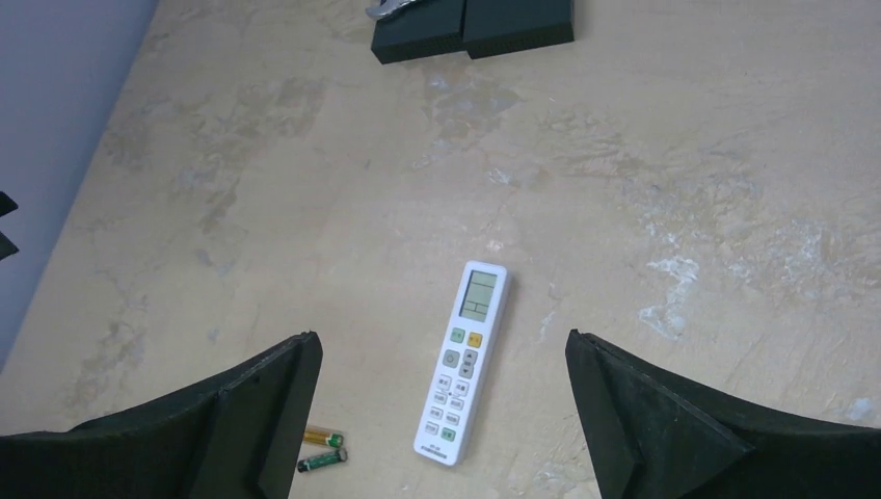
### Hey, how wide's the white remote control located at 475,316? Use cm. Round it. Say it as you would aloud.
four centimetres

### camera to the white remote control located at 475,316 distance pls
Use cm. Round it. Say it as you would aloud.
thirty-four centimetres

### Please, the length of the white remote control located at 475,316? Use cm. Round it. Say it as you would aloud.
fifteen centimetres

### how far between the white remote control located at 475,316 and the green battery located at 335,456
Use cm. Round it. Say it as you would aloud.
sixteen centimetres

